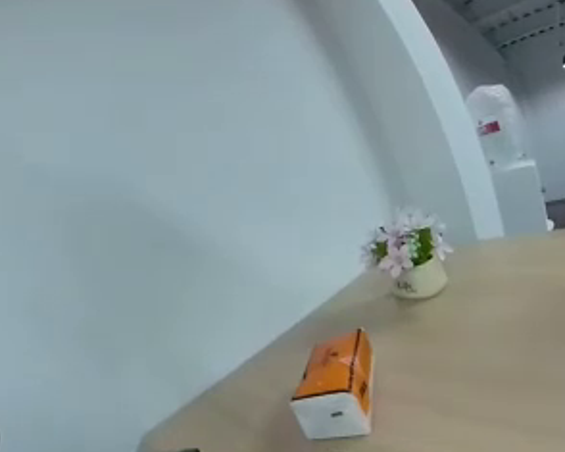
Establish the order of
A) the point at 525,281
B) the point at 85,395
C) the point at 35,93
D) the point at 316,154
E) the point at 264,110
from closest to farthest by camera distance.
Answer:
the point at 85,395
the point at 525,281
the point at 35,93
the point at 264,110
the point at 316,154

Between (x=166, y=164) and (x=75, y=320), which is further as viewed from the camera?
(x=166, y=164)

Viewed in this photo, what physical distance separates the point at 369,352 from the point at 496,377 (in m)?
0.19

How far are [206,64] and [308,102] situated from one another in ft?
1.22

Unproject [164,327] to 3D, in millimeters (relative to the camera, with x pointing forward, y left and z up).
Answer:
(577, 261, -214)

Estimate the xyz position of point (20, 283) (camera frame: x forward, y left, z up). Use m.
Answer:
(0.438, 0.511, -0.079)

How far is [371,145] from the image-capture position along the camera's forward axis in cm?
121.5

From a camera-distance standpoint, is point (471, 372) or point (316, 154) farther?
point (316, 154)

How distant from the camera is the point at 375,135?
1.25 metres

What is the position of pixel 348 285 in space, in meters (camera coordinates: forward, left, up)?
(0.918, -0.216, -0.185)

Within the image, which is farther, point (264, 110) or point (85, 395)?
point (264, 110)

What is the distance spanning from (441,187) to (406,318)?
817 mm

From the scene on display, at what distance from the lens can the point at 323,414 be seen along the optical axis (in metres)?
0.31

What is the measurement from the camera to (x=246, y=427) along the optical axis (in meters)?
0.39

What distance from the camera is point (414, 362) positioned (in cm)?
40.5

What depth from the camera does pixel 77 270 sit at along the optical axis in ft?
1.68

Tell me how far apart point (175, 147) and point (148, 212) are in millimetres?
185

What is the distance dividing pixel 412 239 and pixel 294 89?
2.282ft

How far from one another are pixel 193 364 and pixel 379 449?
0.46 metres

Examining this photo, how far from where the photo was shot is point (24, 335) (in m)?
0.41

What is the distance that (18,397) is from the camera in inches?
14.37

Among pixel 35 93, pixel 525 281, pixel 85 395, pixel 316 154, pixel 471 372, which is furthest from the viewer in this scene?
pixel 316 154

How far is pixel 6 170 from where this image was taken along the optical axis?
476 millimetres
